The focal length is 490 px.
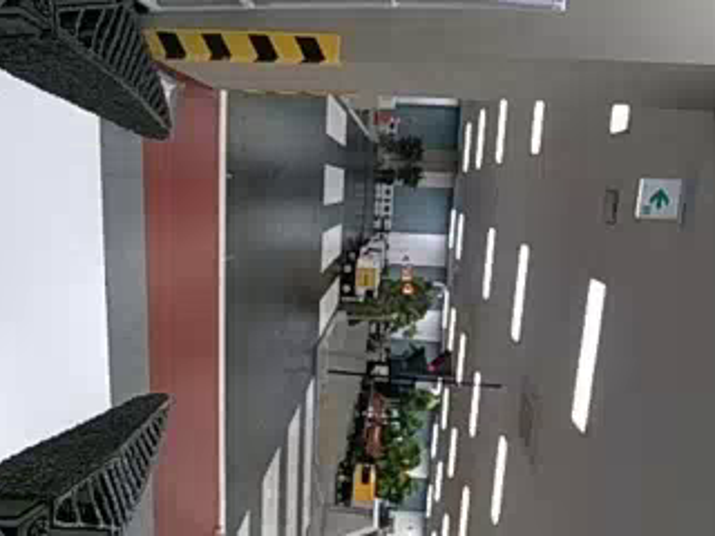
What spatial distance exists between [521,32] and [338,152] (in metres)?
5.94

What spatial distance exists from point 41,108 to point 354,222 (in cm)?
968.4

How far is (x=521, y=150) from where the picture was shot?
22.555ft

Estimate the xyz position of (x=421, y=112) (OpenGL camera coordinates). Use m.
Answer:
(1.923, 4.690, -14.547)

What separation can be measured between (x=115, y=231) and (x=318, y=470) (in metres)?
6.11

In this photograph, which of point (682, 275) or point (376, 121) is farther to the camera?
point (376, 121)

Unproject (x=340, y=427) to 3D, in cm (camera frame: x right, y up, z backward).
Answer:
(-32.6, -313.5, -950.6)

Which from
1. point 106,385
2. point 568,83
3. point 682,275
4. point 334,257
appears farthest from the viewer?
point 334,257

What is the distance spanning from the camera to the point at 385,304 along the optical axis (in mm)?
9073

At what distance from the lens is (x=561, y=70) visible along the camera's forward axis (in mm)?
1929

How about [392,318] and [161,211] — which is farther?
[392,318]

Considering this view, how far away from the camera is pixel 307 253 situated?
5.71 meters

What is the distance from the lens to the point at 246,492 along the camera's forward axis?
382.8 cm

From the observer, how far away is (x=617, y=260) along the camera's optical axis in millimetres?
3582

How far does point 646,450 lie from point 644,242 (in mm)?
1336

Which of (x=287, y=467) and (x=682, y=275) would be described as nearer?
(x=682, y=275)

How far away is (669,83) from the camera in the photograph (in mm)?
2002

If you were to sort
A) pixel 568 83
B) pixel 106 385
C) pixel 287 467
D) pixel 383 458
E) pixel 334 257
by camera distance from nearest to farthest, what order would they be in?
pixel 106 385 < pixel 568 83 < pixel 287 467 < pixel 334 257 < pixel 383 458

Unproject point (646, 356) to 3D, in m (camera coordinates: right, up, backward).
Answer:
(1.868, -0.570, -3.078)

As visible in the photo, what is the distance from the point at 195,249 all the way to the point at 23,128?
2.41 meters

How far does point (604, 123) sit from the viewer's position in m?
4.01

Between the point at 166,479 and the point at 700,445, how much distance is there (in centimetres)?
280.0

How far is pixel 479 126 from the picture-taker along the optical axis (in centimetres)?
1092.7
